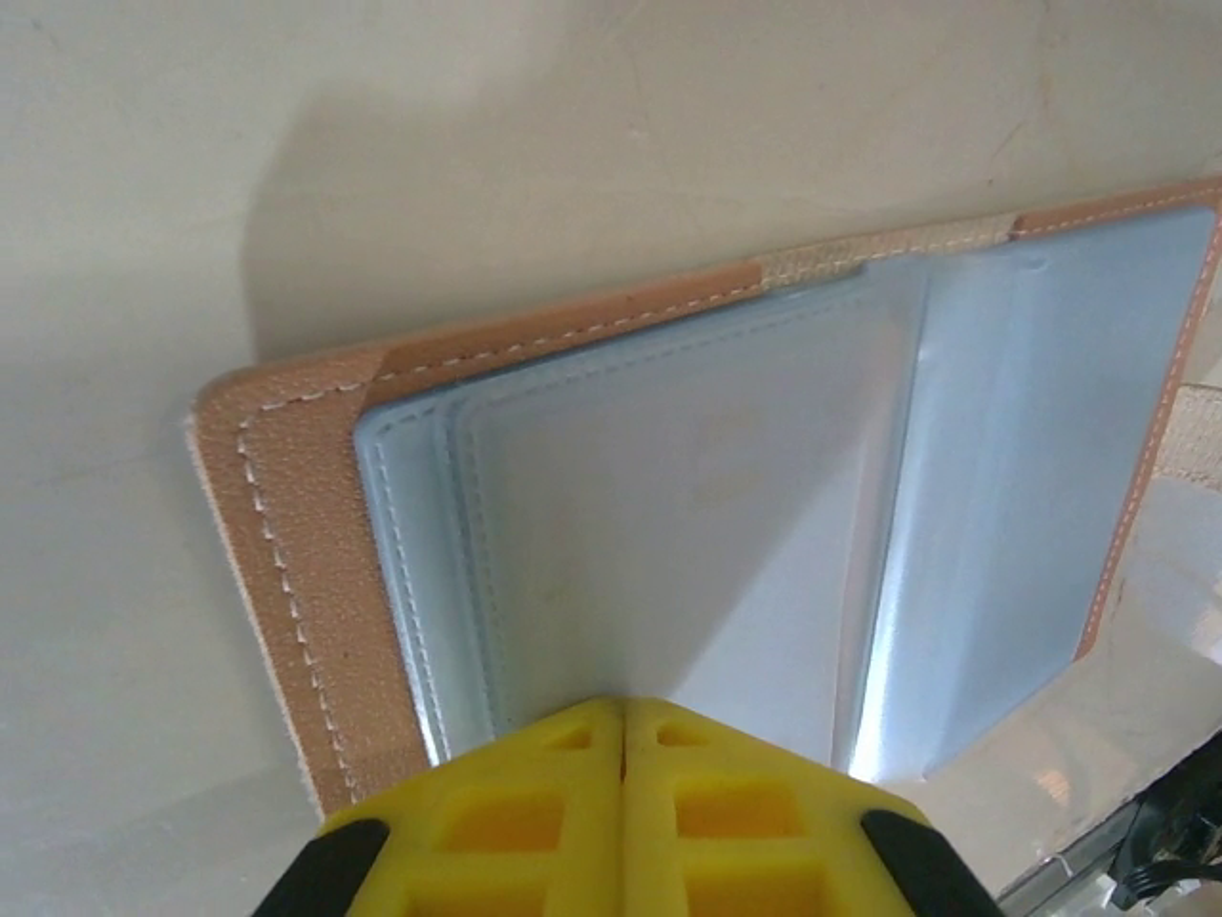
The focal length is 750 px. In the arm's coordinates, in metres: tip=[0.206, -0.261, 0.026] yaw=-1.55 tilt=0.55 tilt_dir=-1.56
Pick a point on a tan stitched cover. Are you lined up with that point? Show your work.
Tan stitched cover: at (273, 425)
Spot straight below the gripper: (589, 694)
Offset right in the image: about -0.031 m
Offset up in the image: about 0.048 m
Image right, in the arm's axes = (cos(yaw), sin(yaw)) = (cos(-1.55), sin(-1.55)) = (0.021, -1.000)
Image up, in the arm's axes = (-sin(yaw), cos(yaw)) = (1.000, 0.021)
Move = offset right * image right + offset up * image up = -0.031 * (0.021, -1.000) + 0.048 * (1.000, 0.021) = (0.047, 0.032) m
New position = tip + move = (0.206, -0.261) + (0.047, 0.032) = (0.253, -0.229) m
Distance to move = sqrt(0.047^2 + 0.032^2) = 0.057 m
Lined up (within 0.02 m)? 0.057 >= 0.02, so no
